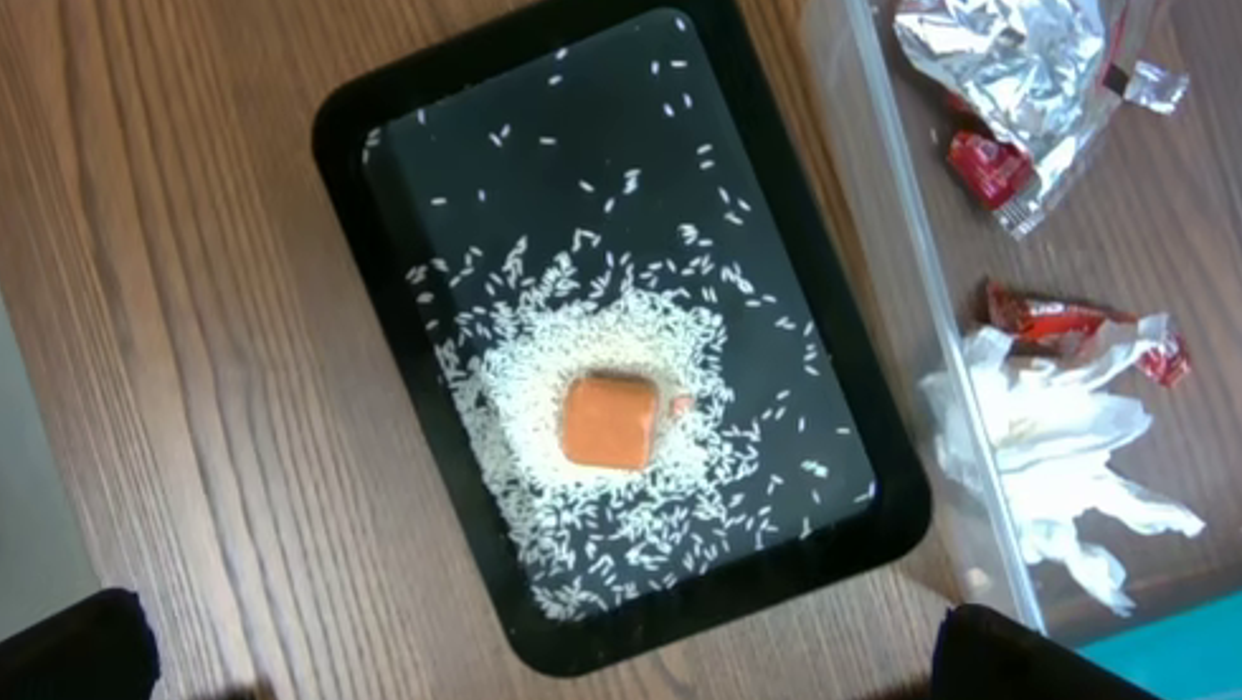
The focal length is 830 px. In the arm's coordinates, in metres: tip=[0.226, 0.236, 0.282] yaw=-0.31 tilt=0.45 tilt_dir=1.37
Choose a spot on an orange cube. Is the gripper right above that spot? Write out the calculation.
Orange cube: at (612, 404)
Going straight down, the gripper lands at: (571, 415)
Gap right in the image ≈ 0.017 m
Gap up in the image ≈ 0.005 m
Image right, in the arm's axes = (cos(yaw), sin(yaw)) = (cos(-0.31), sin(-0.31)) = (0.952, -0.305)
Image up, in the arm's axes = (-sin(yaw), cos(yaw)) = (0.305, 0.952)
Move = gap right * image right + gap up * image up = 0.017 * (0.952, -0.305) + 0.005 * (0.305, 0.952) = (0.018, 0.000) m
Goal = tip + move = (0.226, 0.236) + (0.018, 0.000) = (0.244, 0.236) m
Distance to move = sqrt(0.018^2 + 0.000^2) = 0.018 m
Lined up (within 0.02 m)? 0.018 < 0.02, so yes
